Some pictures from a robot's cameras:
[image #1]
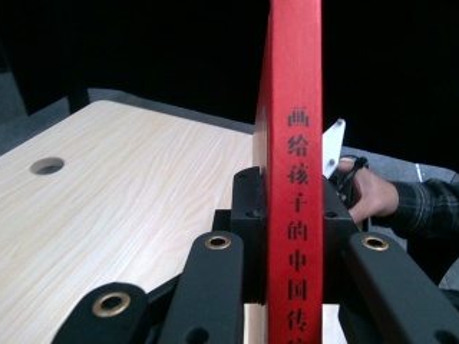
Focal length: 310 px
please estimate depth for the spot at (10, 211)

Approx. 0.45 meters.

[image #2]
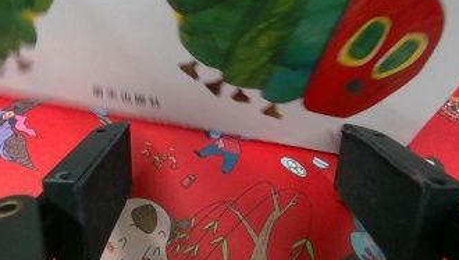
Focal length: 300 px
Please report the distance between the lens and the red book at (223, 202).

Approx. 0.10 meters.

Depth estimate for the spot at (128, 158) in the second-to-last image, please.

Approx. 0.56 meters.

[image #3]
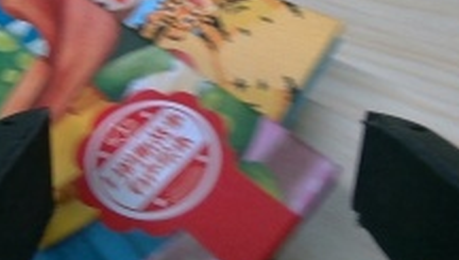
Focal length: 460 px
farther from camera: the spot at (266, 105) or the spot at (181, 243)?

The spot at (266, 105).

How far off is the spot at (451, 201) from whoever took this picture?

Approx. 0.07 meters.

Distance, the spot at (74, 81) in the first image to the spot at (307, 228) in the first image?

Approx. 1.84 meters.

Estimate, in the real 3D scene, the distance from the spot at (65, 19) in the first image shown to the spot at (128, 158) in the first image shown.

Approx. 1.28 meters.

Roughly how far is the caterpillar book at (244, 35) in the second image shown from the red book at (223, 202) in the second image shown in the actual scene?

Approx. 0.05 meters.

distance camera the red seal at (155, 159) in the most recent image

Approx. 0.11 meters.

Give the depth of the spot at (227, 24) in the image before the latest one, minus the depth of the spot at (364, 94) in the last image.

-0.08 meters.

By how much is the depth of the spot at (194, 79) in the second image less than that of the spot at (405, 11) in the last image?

0.08 meters.

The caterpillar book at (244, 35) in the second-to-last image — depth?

Approx. 0.08 meters.

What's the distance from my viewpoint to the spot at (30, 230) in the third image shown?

Approx. 0.08 meters.

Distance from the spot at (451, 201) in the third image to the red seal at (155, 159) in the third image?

Approx. 0.06 meters.

